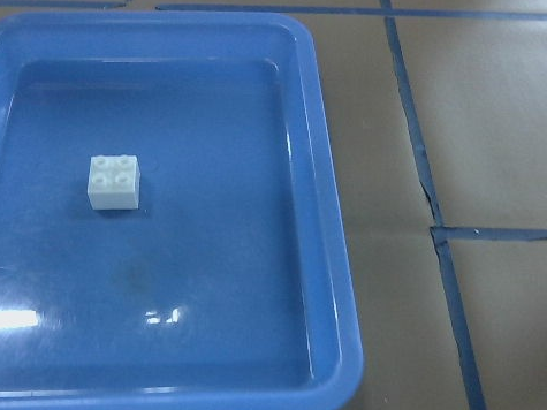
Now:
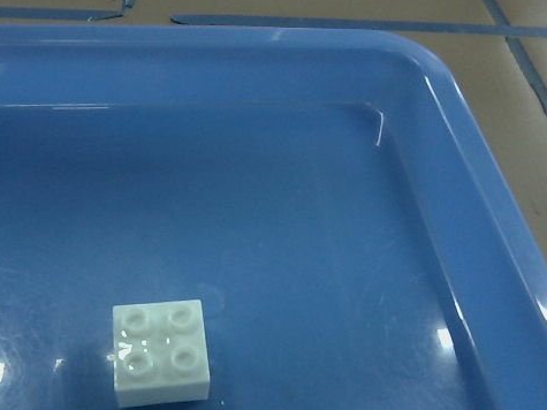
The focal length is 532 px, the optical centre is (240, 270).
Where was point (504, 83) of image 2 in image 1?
[372, 48]
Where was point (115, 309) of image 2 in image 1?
[92, 158]
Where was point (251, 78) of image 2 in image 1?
[194, 44]
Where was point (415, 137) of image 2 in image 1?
[289, 80]
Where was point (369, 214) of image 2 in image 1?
[252, 125]
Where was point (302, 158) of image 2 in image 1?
[220, 92]
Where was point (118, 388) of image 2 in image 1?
[88, 192]
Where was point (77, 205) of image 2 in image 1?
[84, 114]
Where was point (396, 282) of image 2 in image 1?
[258, 161]
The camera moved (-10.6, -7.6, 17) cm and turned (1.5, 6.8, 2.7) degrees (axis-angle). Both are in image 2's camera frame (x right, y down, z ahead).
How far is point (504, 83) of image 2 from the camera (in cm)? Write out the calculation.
In image 1: (372, 48)
Lens distortion: small
Without the rotation = (372, 48) rotated by (-1.5, -6.8, -2.7) degrees = (296, 64)
Disparity in x = 296 - 504 = -208 px
Pixels from centre = 296 - 240 = 56 px
Depth = (focal length × move right - pixels from centre × move ahead) / disparity = (532 × (-10.6) - 56 × 17) / (-208) = (-5639.2 - 952) / (-208) = -6591.2 / (-208) = 31.7 cm
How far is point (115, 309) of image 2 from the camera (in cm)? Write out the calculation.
In image 1: (92, 158)
Lens distortion: small
Without the rotation = (92, 158) rotated by (-1.5, -6.8, -2.7) degrees = (17, 177)
Disparity in y = 177 - 309 = -132 px
Pixels from centre = 177 - 270 = -93 px
Depth = (focal length × move down - pixels from centre × move ahead) / disparity = (532 × (-7.6) - (-93) × 17) / (-132) = (-4043.2 - (-1581)) / (-132) = -2462.2 / (-132) = 18.7 cm
